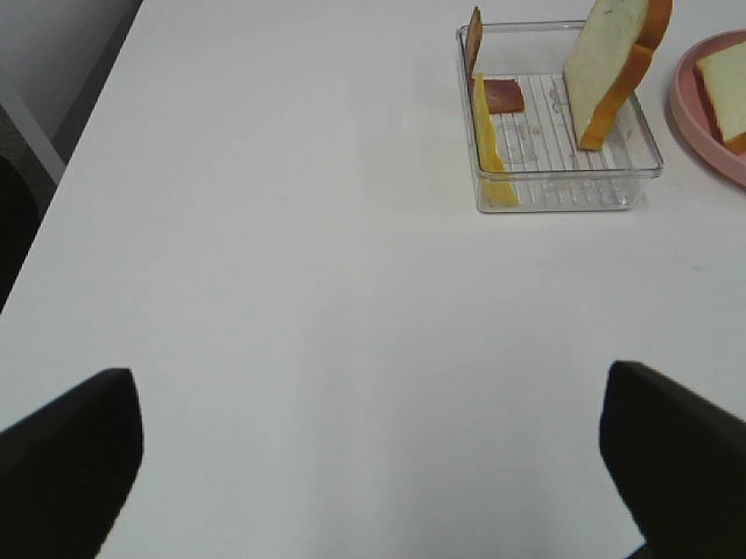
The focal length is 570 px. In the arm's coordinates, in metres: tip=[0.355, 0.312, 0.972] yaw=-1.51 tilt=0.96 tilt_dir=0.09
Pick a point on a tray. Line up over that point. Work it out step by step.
Tray: at (553, 175)
Where the gripper would land: (373, 556)
Gap right in the image ≈ 0.129 m
Gap up in the image ≈ 0.241 m
Image right, in the arm's axes = (cos(yaw), sin(yaw)) = (cos(-1.51), sin(-1.51)) = (0.061, -0.998)
Image up, in the arm's axes = (-sin(yaw), cos(yaw)) = (0.998, 0.061)
Move = gap right × image right + gap up × image up = 0.129 × (0.061, -0.998) + 0.241 × (0.998, 0.061) = (0.248, -0.114) m
Target = tip + move = (0.355, 0.312) + (0.248, -0.114) = (0.603, 0.198) m
Distance to move = √(0.248² + (-0.114)²) = 0.273 m
Lined up before moving (within 0.02 m)? 0.273 ≥ 0.02, so no
